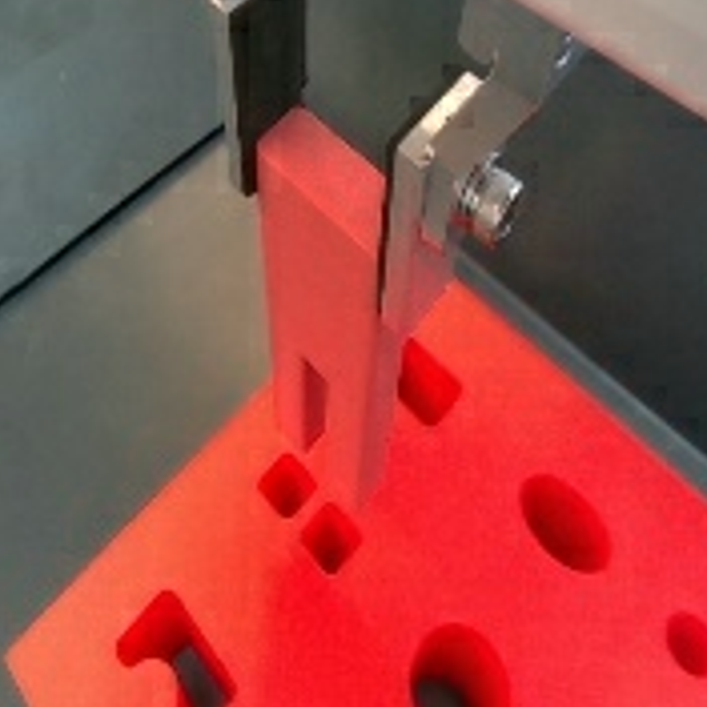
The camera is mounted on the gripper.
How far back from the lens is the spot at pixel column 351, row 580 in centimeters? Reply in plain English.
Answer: Maybe 24 centimetres.
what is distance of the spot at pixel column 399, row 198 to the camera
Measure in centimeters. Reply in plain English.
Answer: It's roughly 11 centimetres from the lens.
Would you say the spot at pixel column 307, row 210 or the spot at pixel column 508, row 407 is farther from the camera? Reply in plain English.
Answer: The spot at pixel column 508, row 407, by depth.
